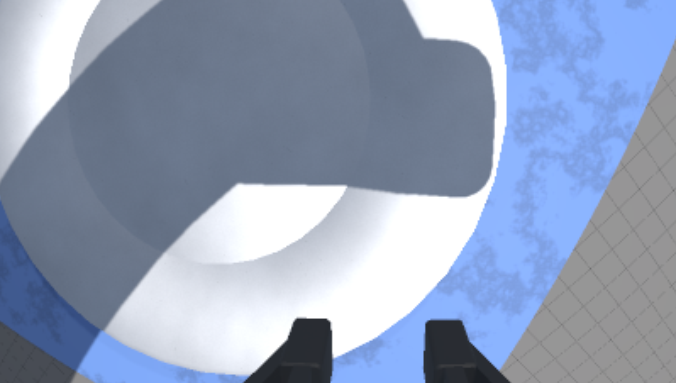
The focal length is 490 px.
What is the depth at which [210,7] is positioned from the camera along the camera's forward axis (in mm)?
200

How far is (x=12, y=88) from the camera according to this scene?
211mm

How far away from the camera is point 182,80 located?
20.9 centimetres

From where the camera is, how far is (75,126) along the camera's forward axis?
8.65 inches

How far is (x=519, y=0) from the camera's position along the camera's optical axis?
188mm

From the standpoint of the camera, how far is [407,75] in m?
0.193

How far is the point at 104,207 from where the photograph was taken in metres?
0.227

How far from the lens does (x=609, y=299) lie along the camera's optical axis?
0.708ft

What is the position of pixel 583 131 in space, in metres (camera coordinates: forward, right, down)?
(0.197, 0.109, -0.027)
